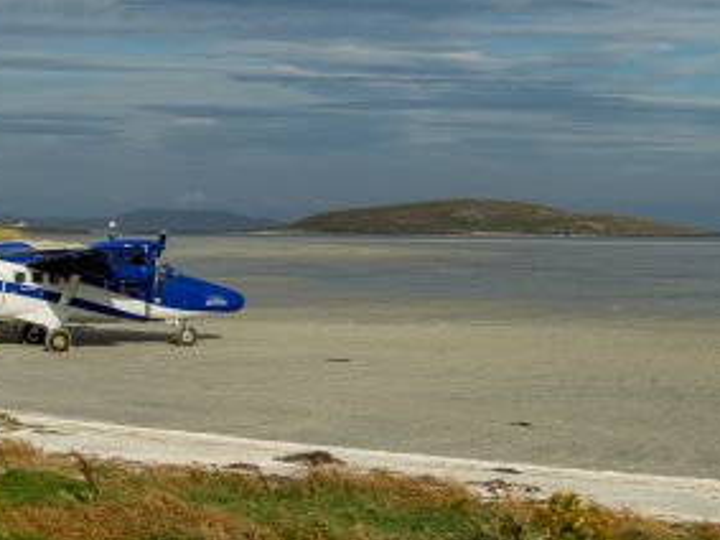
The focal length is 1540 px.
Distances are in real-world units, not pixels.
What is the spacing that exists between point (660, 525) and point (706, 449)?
6.84 m

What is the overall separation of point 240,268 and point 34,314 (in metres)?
48.0

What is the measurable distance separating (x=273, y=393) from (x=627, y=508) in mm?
11464

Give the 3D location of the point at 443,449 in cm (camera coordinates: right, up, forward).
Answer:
(104, -222, 1903)

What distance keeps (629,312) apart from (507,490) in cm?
3136

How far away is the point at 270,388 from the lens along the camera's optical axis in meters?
25.6

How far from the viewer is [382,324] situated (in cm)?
3950

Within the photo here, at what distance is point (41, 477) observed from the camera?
45.5 feet

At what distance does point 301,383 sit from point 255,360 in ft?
13.4

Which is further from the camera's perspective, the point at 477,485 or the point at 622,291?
the point at 622,291

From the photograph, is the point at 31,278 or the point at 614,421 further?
the point at 31,278

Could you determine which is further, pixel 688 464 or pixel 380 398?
pixel 380 398

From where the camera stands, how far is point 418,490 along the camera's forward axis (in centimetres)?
1396

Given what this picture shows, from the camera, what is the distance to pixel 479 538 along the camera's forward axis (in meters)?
11.2

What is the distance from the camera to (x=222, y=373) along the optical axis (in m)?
27.9

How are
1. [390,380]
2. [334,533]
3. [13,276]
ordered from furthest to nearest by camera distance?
[13,276] → [390,380] → [334,533]

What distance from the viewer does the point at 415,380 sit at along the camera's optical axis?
26551 mm

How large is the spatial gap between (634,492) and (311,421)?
719 cm

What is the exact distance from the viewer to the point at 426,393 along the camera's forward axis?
24.7 metres

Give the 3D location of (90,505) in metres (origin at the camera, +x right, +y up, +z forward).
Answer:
(-2.07, -1.81, 11.99)

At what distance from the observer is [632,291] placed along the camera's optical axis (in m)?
58.4

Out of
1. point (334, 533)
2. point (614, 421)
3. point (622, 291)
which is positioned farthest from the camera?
point (622, 291)

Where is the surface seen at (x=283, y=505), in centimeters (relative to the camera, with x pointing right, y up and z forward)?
(-65, -201, 1323)
